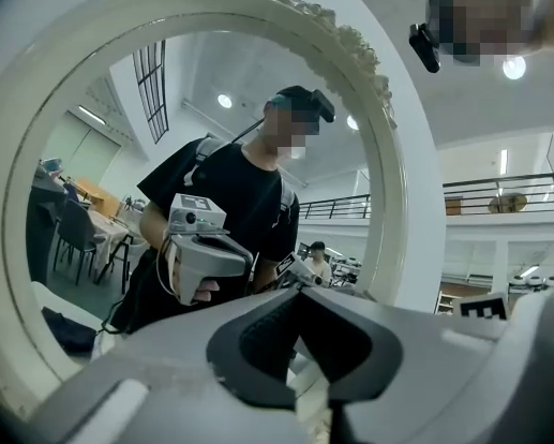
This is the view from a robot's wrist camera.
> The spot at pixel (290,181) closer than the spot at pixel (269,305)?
nope
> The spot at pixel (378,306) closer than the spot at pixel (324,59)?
yep
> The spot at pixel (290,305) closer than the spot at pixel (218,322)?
nope
